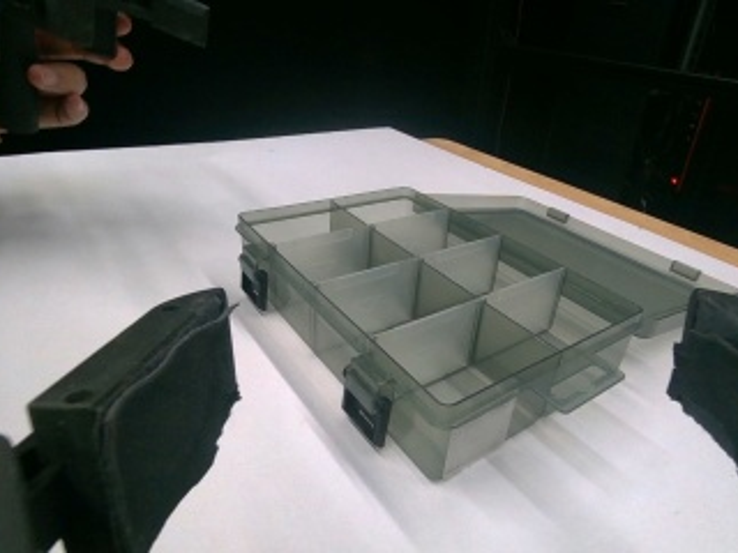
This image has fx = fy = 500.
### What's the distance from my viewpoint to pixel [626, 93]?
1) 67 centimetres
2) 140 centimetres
2)

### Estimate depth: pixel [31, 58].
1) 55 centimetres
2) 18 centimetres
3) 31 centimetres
3)

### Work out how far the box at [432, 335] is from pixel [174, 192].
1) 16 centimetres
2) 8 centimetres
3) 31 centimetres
3)

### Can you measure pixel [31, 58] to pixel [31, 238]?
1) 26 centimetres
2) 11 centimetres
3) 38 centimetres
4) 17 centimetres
2)

